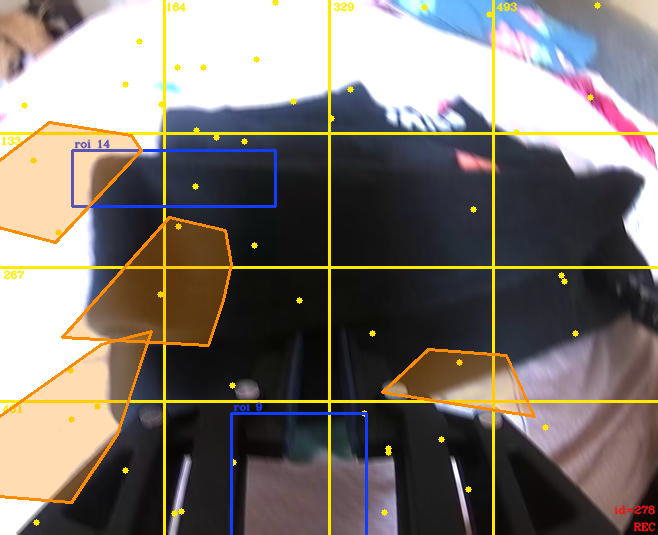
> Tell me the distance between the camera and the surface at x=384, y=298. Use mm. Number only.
131
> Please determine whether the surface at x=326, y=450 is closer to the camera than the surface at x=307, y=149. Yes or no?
yes
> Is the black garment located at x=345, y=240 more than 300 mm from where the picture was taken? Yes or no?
no
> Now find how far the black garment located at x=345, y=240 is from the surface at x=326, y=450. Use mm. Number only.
88
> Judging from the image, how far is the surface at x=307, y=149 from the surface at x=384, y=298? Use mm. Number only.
119
